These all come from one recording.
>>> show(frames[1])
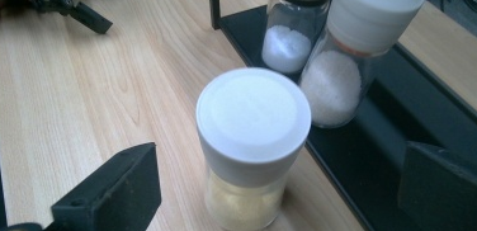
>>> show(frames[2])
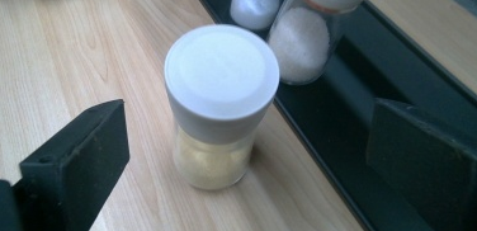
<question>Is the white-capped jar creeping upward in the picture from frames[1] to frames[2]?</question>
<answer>yes</answer>
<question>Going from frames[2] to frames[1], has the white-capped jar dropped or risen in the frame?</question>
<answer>dropped</answer>
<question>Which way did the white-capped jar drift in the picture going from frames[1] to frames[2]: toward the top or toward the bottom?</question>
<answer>toward the top</answer>
